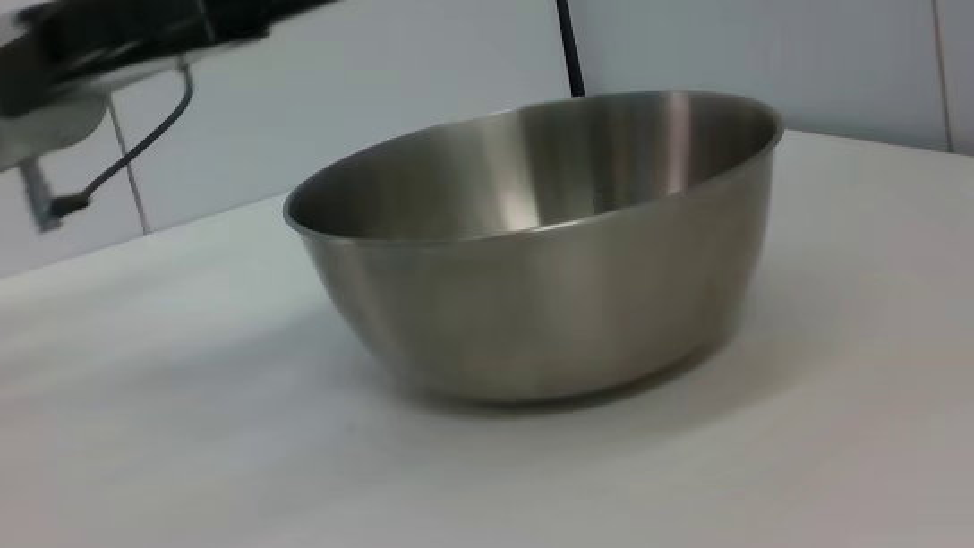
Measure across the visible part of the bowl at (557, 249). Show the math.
Actual size: about 18.2 cm
Edges: (332, 298), (766, 205)
Size in the image = sqrt((766 - 332)^2 + (298 - 205)^2) = 444 px
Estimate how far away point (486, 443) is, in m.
0.433
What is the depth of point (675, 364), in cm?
46.6
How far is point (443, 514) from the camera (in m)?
0.388
